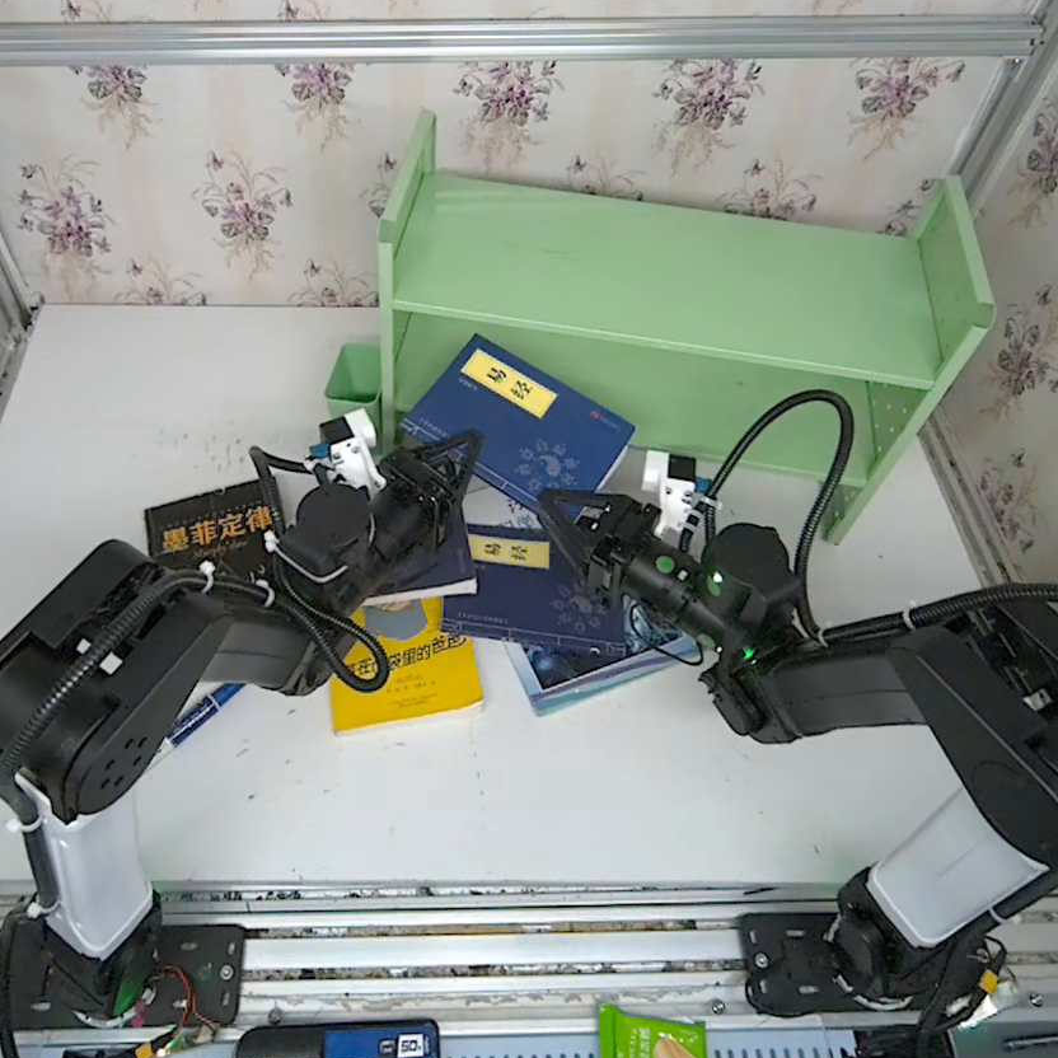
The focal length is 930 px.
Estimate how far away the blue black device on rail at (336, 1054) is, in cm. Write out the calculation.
Real size ≈ 15.0 cm
Edges: (232, 1054), (439, 1054)
Apparent size = 439 - 232 = 207 px
Depth = focal length · real size / apparent size = 930 · 15.0 / 207 = 67.4 cm
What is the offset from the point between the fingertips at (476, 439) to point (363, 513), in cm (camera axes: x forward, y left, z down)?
-15.8, 9.4, 5.0
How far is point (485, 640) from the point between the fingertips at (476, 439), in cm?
20.5
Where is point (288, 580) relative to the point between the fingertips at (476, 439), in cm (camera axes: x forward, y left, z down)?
-14.8, 15.3, 10.3
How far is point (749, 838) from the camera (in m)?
0.846
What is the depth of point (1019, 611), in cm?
52.3
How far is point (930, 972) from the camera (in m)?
0.691
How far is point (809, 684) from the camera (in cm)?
64.7
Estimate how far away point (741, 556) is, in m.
0.703
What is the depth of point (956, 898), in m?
0.575
